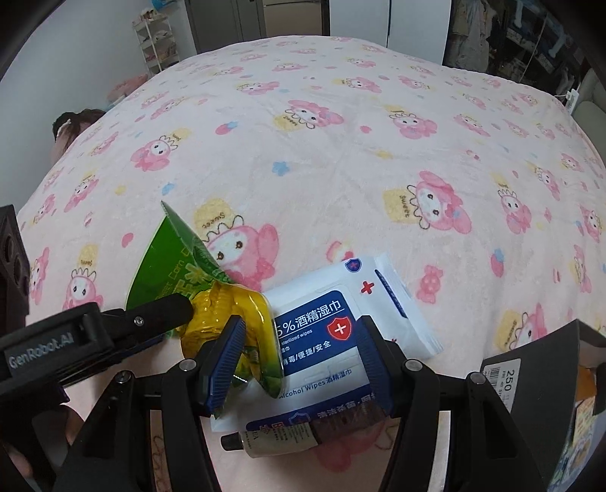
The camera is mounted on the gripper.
the small tube seen at (280, 441) depth value (centimetres): 11.6
real distance the bed seen at (378, 132) to the small tube seen at (280, 441) (centimetres): 33.9
distance camera to the bed seen at (378, 132) (centimetres): 26.2
pixel (325, 126) / pixel (336, 388) distance (centimetres): 28.7
foreground pick, pixel (159, 330) vs pixel (219, 133): pixel (159, 330)
farther from lens, pixel (495, 270) or pixel (325, 126): pixel (325, 126)
